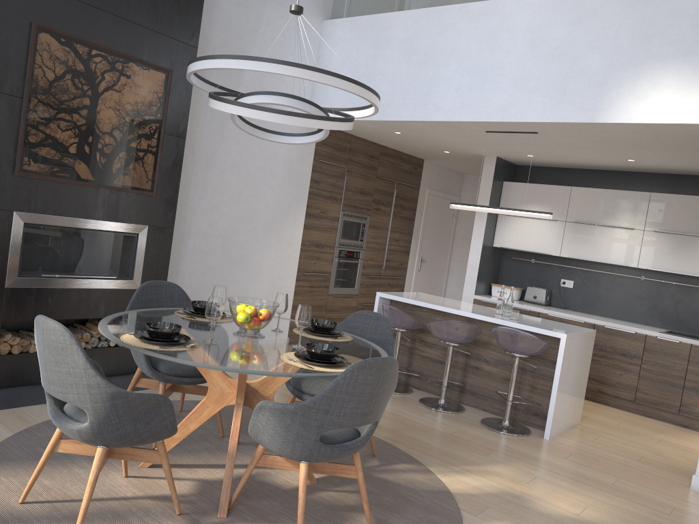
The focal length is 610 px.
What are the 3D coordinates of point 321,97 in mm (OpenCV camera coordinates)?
(-299, -1740, 6390)

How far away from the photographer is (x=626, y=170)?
6.68 metres

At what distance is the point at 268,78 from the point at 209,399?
3.72 m

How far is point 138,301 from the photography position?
3810 mm

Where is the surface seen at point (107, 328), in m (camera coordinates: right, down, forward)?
(-1.16, 0.32, 2.90)

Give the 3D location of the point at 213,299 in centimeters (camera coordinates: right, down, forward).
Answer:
(-65, 18, 289)

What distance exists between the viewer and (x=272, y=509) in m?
2.95

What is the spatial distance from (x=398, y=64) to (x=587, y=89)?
1.85 m

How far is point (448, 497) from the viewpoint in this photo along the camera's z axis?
3.40m

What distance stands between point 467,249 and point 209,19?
532cm

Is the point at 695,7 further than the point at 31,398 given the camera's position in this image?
Yes

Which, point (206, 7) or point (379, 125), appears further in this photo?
point (379, 125)

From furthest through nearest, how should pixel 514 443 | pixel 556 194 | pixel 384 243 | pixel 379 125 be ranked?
pixel 384 243
pixel 556 194
pixel 379 125
pixel 514 443

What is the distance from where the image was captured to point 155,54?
4606mm

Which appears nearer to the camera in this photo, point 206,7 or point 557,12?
point 557,12

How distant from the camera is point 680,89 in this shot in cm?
431

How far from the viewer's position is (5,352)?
409cm

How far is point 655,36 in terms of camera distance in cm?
442

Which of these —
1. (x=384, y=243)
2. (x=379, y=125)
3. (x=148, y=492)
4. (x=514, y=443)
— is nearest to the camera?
(x=148, y=492)

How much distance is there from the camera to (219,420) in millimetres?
3779

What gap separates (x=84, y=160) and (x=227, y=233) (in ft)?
5.76

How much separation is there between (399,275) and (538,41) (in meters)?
4.01

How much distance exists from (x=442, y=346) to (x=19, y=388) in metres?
3.44
